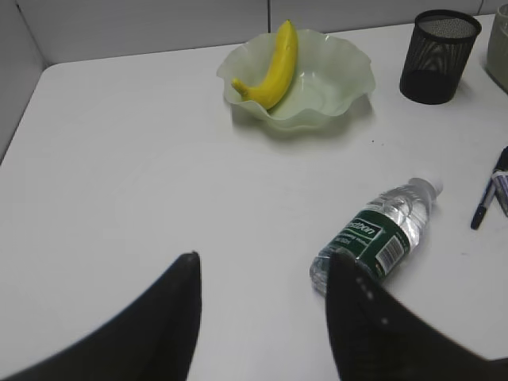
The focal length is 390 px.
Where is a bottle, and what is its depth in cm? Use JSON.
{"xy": [385, 230], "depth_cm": 34.9}
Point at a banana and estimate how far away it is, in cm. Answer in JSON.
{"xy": [274, 86], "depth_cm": 54.3}
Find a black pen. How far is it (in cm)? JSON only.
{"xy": [502, 166], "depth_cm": 45.8}
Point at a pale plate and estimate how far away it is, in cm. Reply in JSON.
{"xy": [334, 75], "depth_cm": 58.6}
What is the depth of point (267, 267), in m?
0.39
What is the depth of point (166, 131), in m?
0.54
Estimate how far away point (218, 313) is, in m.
0.36
